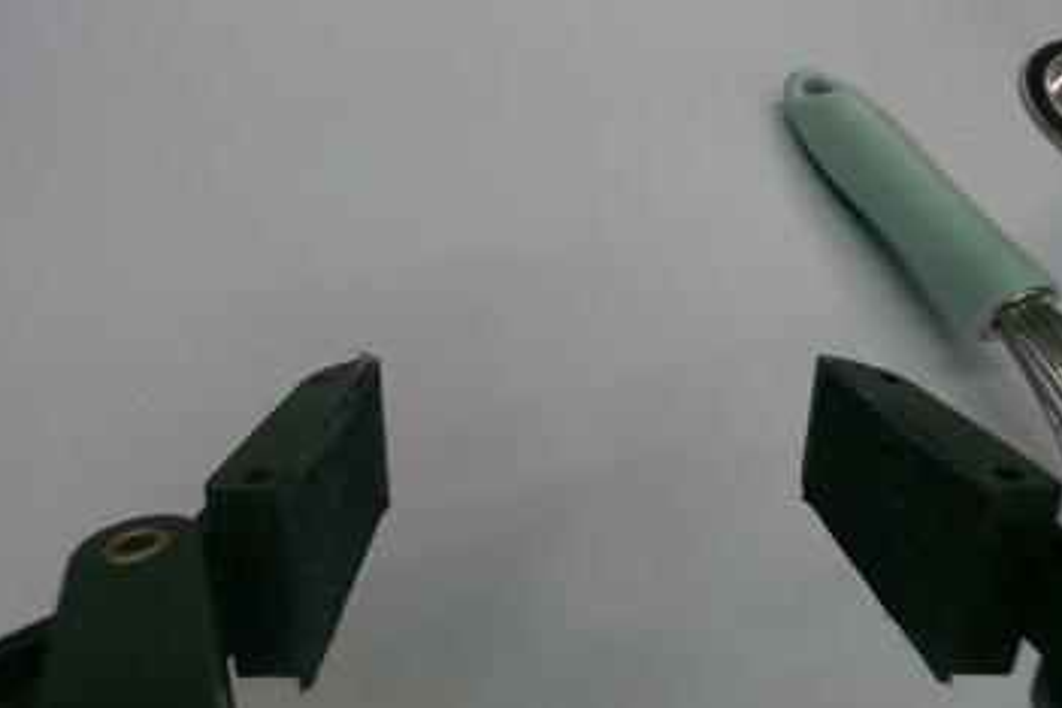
0.38 inches: is the teal handle wider than that? Answer yes or no.
Yes
please estimate depth for the teal handle
Roughly 6.6 inches.
